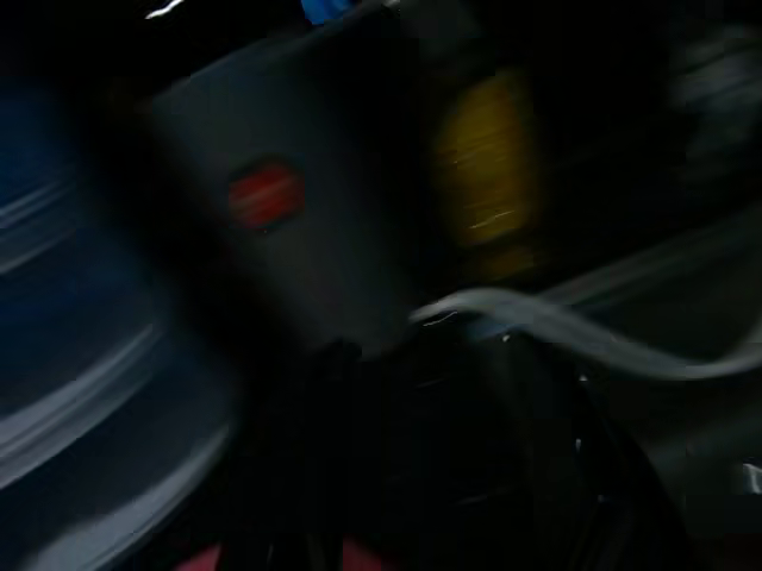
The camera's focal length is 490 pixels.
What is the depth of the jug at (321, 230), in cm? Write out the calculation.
Actual size: about 21.2 cm
Edge pixels: (264, 42), (355, 339)
Size in the image = sqrt((355 - 264)^2 + (339 - 42)^2) = 311 px
Distance from the camera = focal length * actual size / size in the image = 490 * 21.2 / 311 = 33.4 cm
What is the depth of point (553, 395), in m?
0.084
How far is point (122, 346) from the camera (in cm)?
30.1
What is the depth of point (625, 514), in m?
0.065
